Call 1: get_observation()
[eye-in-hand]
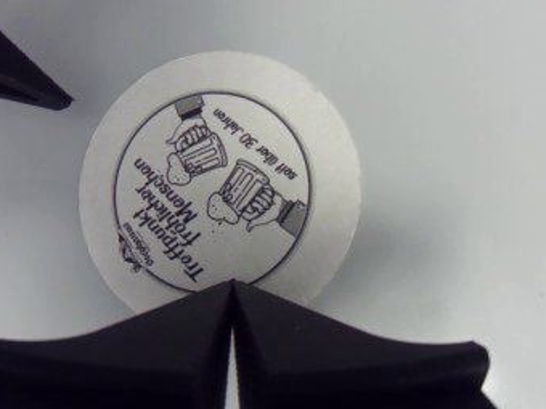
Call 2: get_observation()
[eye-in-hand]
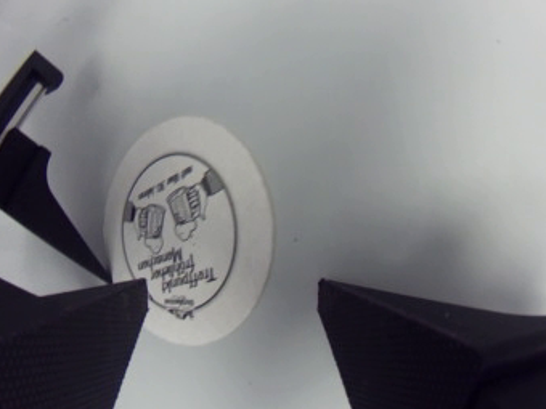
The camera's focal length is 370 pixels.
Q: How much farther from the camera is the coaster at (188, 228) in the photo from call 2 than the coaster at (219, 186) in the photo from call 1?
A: 3.0 cm
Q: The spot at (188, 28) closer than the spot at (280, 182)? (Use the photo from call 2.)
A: no
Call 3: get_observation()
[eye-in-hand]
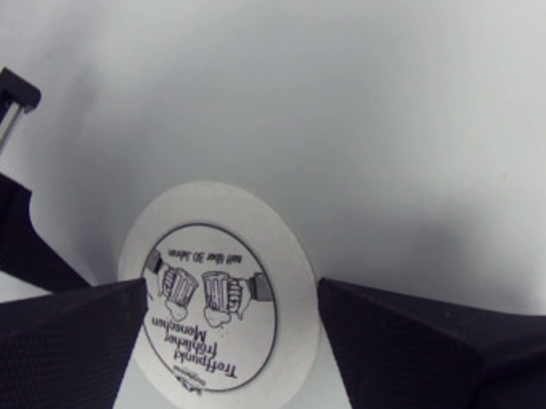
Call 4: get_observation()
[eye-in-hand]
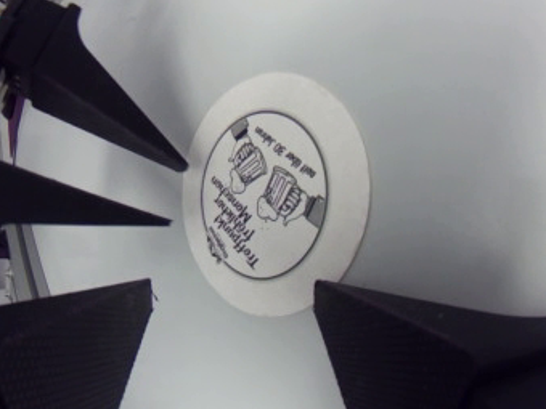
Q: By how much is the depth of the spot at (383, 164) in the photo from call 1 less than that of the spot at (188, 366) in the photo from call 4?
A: 6.4 cm
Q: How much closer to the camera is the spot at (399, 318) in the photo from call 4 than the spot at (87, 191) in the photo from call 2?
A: 12.1 cm
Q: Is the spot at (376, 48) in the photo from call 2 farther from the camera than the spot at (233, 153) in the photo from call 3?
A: no
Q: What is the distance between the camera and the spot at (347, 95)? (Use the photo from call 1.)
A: 11.8 cm
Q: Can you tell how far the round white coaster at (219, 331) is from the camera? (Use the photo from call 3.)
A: 13.5 cm
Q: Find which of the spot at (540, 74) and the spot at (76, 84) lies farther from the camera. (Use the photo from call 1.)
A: the spot at (76, 84)
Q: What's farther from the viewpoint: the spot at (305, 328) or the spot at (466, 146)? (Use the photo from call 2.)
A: the spot at (305, 328)
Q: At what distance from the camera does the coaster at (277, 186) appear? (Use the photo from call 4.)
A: 14.2 cm
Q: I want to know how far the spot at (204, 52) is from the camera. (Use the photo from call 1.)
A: 12.6 cm
